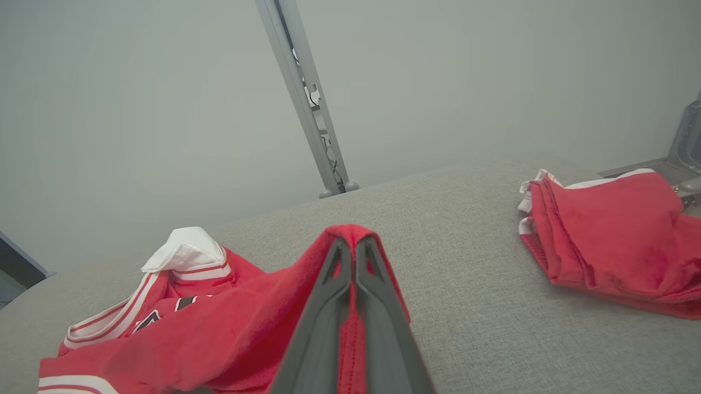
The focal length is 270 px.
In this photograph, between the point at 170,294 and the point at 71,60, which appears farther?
the point at 71,60

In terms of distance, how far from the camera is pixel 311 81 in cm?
61.4

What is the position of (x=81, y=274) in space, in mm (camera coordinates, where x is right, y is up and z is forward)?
(-487, -103, 475)

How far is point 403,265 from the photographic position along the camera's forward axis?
0.900ft

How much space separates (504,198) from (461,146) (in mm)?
425

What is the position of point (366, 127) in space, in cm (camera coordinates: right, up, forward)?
(4.0, 22.6, 67.1)

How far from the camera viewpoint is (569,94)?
0.639 meters

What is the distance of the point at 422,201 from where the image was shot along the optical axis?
0.368m

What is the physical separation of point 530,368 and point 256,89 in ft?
2.192

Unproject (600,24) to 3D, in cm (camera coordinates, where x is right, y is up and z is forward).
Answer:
(54.8, 42.4, 55.7)

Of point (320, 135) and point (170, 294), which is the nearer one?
point (170, 294)

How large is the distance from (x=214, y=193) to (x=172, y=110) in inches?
8.66

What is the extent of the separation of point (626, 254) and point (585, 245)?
0.025 meters

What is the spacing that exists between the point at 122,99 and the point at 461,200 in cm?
73.7

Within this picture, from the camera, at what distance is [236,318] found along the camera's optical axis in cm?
18.9

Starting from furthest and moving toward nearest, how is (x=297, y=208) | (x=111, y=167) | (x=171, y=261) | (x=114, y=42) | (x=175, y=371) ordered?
(x=111, y=167) → (x=114, y=42) → (x=297, y=208) → (x=171, y=261) → (x=175, y=371)

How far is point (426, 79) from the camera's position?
0.612 metres

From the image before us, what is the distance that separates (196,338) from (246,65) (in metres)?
0.580

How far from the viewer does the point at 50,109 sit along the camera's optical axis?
1.908ft

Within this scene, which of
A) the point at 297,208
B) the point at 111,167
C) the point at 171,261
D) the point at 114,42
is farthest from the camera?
the point at 111,167

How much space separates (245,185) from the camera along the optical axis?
72.6cm

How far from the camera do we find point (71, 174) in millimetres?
668

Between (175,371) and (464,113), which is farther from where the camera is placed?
(464,113)
